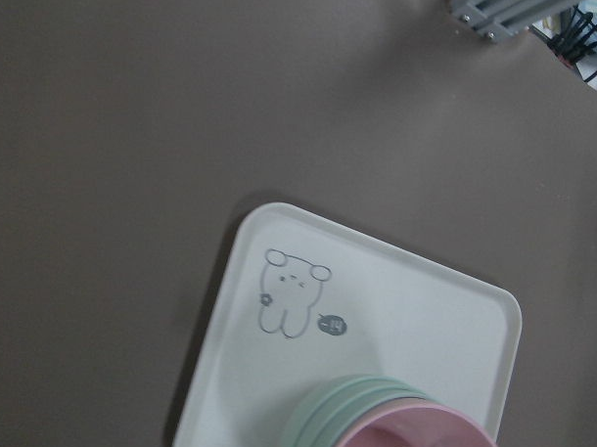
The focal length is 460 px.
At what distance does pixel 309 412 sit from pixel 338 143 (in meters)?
0.211

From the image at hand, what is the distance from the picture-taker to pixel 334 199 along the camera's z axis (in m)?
0.379

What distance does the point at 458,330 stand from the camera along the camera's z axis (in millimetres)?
430

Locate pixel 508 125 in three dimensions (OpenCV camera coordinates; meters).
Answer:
(0.213, -0.100, 0.463)

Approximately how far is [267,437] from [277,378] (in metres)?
0.046

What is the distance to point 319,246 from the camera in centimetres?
37.1

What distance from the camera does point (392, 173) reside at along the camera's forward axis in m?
0.404

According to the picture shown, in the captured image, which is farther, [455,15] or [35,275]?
[455,15]

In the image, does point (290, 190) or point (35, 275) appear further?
point (290, 190)

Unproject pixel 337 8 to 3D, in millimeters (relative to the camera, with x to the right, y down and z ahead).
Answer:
(32, -181, 384)

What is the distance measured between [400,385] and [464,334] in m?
0.140

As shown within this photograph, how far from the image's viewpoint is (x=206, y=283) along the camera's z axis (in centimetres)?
33.4

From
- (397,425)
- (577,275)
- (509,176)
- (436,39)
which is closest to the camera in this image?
(397,425)

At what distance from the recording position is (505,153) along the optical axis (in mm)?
461

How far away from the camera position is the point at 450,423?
31.1 centimetres

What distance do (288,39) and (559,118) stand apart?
1.055ft

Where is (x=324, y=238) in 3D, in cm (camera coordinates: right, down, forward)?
(2.1, 1.2, 37.3)

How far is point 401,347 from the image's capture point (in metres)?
0.403

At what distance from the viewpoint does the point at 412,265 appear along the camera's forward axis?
0.409 metres

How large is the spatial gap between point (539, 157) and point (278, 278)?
1.046 feet

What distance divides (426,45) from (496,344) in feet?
0.976

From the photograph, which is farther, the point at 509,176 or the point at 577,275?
the point at 577,275

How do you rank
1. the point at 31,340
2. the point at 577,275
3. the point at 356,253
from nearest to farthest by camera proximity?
the point at 31,340, the point at 356,253, the point at 577,275
